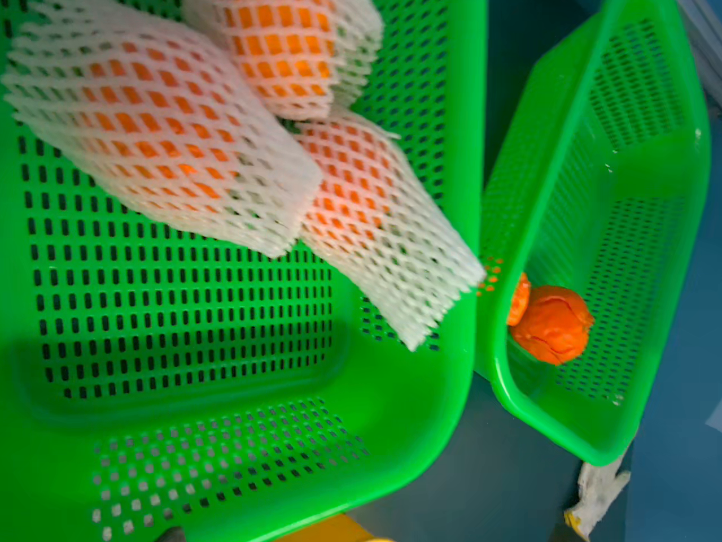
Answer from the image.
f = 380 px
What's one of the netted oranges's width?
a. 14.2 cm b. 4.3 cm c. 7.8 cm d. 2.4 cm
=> c.
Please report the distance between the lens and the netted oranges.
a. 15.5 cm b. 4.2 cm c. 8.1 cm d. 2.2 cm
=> a.
